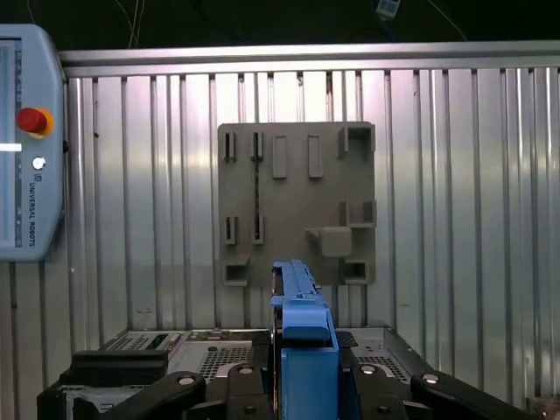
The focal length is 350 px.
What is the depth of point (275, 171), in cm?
45.0
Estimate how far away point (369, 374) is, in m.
0.113
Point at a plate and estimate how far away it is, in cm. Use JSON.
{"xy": [297, 184], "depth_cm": 46.1}
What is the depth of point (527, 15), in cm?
130.2
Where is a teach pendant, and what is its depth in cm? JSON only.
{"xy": [26, 141], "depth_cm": 42.9}
